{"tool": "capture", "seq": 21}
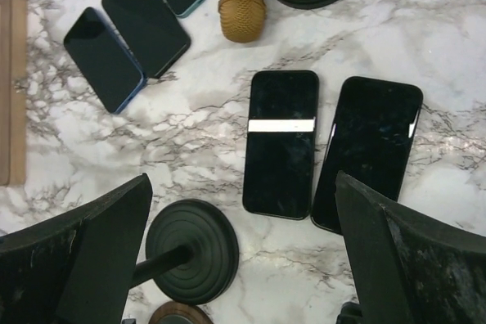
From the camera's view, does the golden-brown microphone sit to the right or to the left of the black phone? Left
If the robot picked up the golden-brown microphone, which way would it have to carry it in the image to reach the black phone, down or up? Down
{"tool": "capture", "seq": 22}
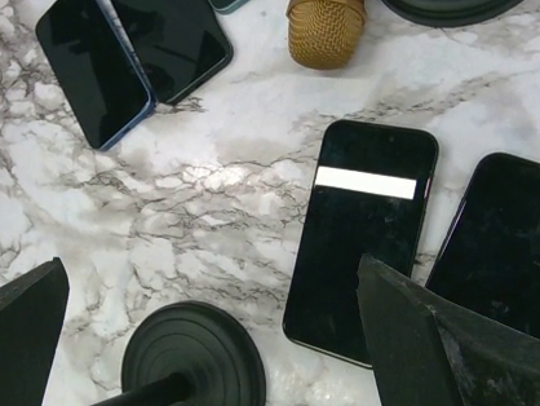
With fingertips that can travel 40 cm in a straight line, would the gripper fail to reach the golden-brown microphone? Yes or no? No
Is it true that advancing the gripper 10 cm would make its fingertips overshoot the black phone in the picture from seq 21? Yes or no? No
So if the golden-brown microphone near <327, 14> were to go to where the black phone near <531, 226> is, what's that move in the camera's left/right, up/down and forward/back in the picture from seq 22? Right by 10.6 cm; down by 12.3 cm; back by 2.4 cm
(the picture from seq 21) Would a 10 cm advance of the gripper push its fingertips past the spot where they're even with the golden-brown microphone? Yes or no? No
